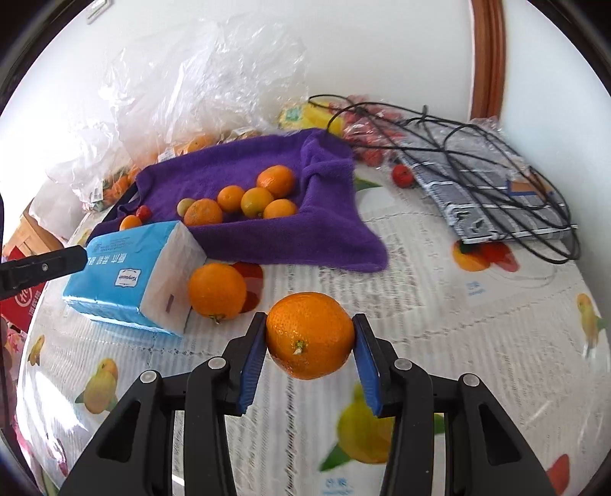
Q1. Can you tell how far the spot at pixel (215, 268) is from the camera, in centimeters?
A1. ~16.1 cm

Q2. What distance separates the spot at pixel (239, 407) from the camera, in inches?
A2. ~2.5 in

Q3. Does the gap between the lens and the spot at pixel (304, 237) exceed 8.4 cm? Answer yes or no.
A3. Yes

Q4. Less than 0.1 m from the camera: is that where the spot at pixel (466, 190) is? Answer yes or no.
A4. No

